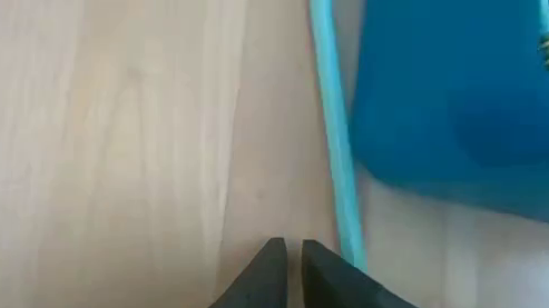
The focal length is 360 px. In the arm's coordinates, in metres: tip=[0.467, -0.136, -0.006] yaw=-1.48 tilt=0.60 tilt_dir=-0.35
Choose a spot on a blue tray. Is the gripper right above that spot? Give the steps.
Blue tray: at (474, 100)
Spot straight below the gripper: (285, 258)
Offset right in the picture ~ 0.022 m
Offset up in the picture ~ 0.031 m
Picture right, in the arm's axes = (cos(yaw), sin(yaw)) = (cos(-1.48), sin(-1.48)) = (0.091, -0.996)
Picture up, in the arm's axes = (-sin(yaw), cos(yaw)) = (0.996, 0.091)
Move = offset right * picture right + offset up * picture up = 0.022 * (0.091, -0.996) + 0.031 * (0.996, 0.091) = (0.033, -0.019) m
Goal = tip + move = (0.467, -0.136) + (0.033, -0.019) = (0.500, -0.155) m
Distance to move = sqrt(0.033**2 + (-0.019)**2) = 0.038 m
Lined up (within 0.02 m)? 0.038 >= 0.02, so no
